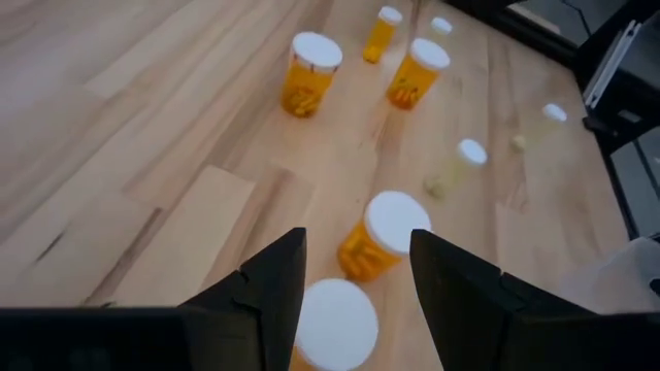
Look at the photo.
- Let me know the depth of the surface at (45,19). I need it in centimeters.
- 28.6 cm
- Let me know the depth of the surface at (299,65). I need it in centimeters.
- 29.2 cm
- Let me know the depth of the surface at (358,18). I need it in centimeters.
- 48.4 cm
- Let me know the depth of the surface at (507,39). I need it in centimeters.
- 63.9 cm
- Let me know the depth of the surface at (256,264). I need it in centimeters.
- 7.8 cm
- Let me know the depth of the surface at (258,343). I need it in centimeters.
- 6.1 cm
- Camera-to-surface at (131,116) range (centimeters)?
- 26.8 cm
- how far is it the surface at (256,264) to the surface at (358,18)
I need it in centimeters.
- 48.8 cm
